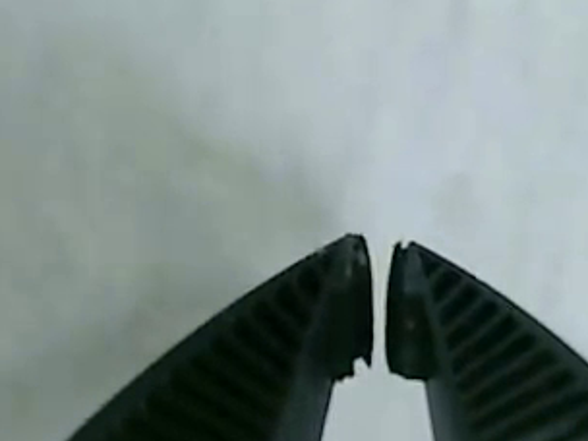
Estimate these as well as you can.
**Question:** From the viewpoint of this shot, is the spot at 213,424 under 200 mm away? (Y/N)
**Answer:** Y

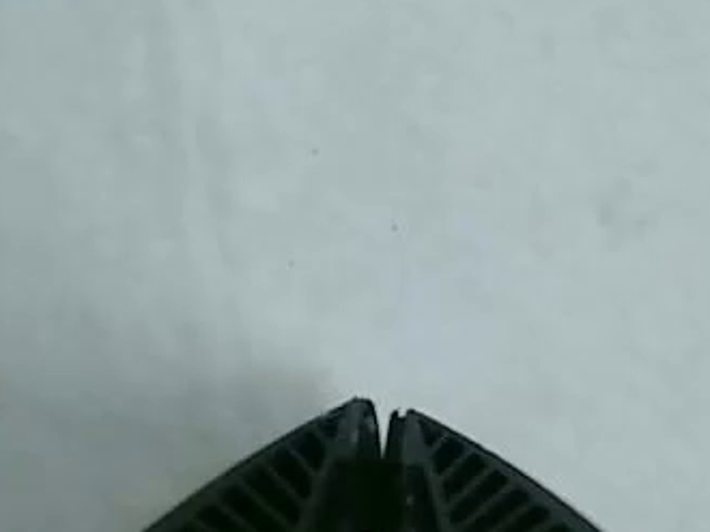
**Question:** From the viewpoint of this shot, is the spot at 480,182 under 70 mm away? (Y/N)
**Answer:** N

